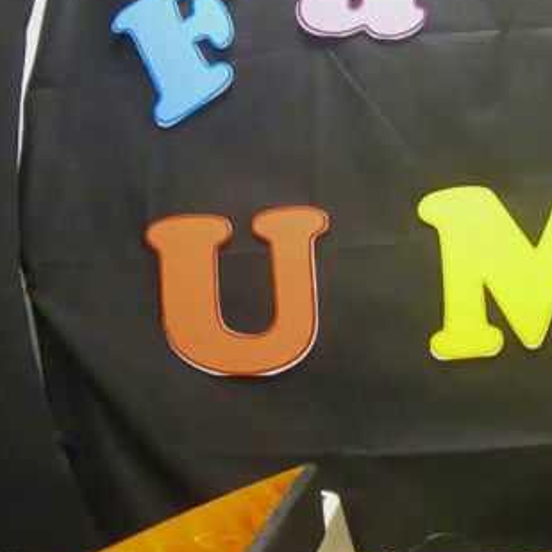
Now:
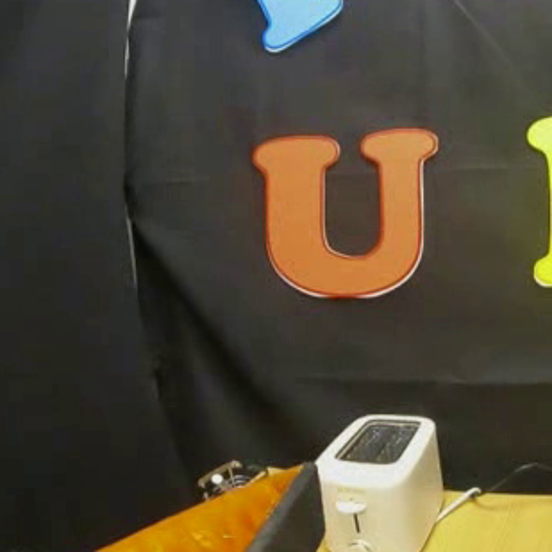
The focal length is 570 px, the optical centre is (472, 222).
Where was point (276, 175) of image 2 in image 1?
[169, 255]
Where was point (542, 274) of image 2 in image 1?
[438, 347]
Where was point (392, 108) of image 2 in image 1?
[282, 184]
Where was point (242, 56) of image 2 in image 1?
[133, 130]
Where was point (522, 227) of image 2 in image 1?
[416, 302]
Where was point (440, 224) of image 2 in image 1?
[334, 301]
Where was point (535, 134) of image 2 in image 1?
[425, 208]
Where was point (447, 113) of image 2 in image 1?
[337, 189]
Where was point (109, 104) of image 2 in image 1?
[8, 177]
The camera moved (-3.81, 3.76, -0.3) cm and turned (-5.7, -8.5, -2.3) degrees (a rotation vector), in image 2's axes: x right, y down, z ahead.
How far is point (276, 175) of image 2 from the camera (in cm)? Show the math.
In image 1: (169, 255)
Lens distortion: too large to triangulate
Estimated depth ≈ 86.4 cm
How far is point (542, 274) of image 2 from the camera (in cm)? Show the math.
In image 1: (438, 347)
Lens distortion: too large to triangulate
Estimated depth ≈ 81.0 cm
